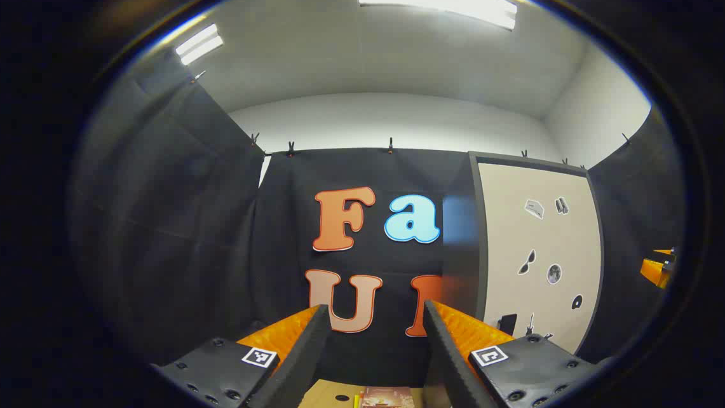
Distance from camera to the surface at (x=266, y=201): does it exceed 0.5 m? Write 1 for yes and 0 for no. 1
